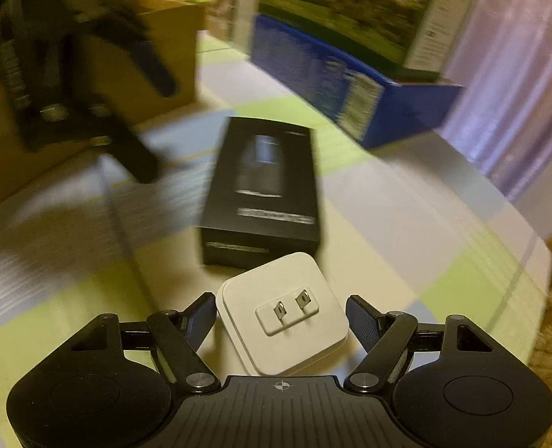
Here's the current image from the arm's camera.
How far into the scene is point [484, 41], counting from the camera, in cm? Approx. 72.8 centimeters
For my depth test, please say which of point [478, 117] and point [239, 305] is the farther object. Point [478, 117]
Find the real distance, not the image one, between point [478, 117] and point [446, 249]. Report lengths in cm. Approx. 108.6 centimeters
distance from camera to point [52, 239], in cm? Approx. 17.5 centimeters
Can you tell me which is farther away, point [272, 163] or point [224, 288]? Point [272, 163]
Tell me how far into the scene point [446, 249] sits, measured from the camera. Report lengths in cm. Approx. 23.7 centimeters
